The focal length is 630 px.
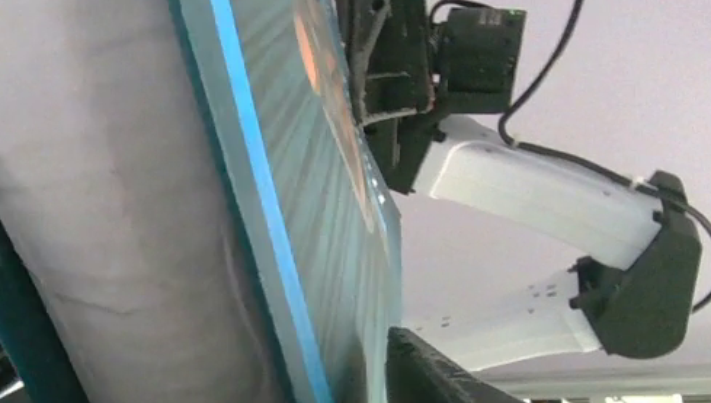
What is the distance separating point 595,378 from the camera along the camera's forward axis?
996 mm

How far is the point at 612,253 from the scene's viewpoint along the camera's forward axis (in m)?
0.511

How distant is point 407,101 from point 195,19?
12.81 inches

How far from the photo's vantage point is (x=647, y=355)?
1.741 feet

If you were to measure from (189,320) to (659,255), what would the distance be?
18.97 inches

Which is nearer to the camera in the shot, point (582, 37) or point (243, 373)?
point (243, 373)

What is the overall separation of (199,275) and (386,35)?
1.077ft

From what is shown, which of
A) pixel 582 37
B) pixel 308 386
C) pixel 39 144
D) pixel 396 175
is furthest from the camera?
pixel 582 37

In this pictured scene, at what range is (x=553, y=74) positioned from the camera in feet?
2.723

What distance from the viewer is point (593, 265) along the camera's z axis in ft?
1.796

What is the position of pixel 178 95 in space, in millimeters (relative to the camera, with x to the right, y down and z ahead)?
(-20, -12, 68)

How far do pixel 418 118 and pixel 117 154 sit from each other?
419 mm

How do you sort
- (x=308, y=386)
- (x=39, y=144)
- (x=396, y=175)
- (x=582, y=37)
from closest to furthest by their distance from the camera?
(x=39, y=144) < (x=308, y=386) < (x=396, y=175) < (x=582, y=37)

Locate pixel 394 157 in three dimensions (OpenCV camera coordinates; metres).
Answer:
(0.027, -0.032, 0.483)

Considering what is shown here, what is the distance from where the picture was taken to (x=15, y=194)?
0.067 metres

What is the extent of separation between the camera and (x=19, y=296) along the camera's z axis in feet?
0.242

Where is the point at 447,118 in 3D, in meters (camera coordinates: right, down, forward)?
(0.069, -0.063, 0.511)

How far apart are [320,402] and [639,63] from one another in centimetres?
81.2

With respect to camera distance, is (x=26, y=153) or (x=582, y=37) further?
(x=582, y=37)

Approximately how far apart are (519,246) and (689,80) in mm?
289

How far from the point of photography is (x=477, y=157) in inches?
19.47

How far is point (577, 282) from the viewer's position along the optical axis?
0.563 m

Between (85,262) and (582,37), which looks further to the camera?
(582,37)
